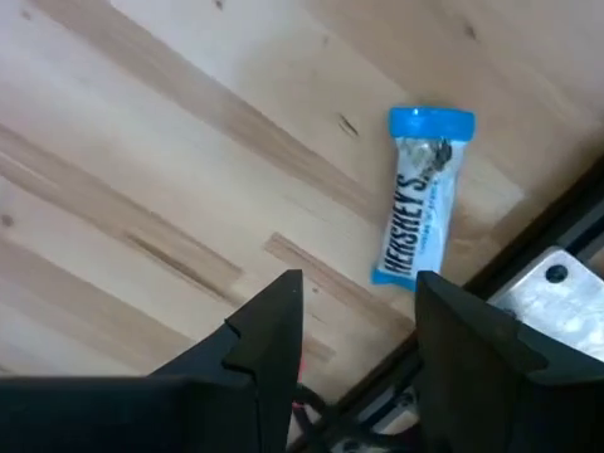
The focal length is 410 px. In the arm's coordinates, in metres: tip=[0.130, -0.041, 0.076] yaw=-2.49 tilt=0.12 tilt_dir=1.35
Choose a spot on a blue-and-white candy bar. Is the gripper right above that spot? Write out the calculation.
Blue-and-white candy bar: at (420, 199)
Going straight down, the gripper lands at: (371, 183)
Error right in the image ~ 0.021 m
Error up in the image ~ -0.002 m
Image right, in the arm's axes = (cos(yaw), sin(yaw)) = (cos(-2.49), sin(-2.49)) = (-0.795, -0.606)
Image up, in the arm's axes = (-sin(yaw), cos(yaw)) = (0.606, -0.795)
Move = error right * image right + error up * image up = 0.021 * (-0.795, -0.606) + (-0.002) * (0.606, -0.795) = (-0.018, -0.011) m
New position = tip + move = (0.130, -0.041) + (-0.018, -0.011) = (0.112, -0.052) m
Length of the move = sqrt((-0.018)**2 + (-0.011)**2) = 0.021 m
Lined up (within 0.02 m)? 0.021 >= 0.02, so no
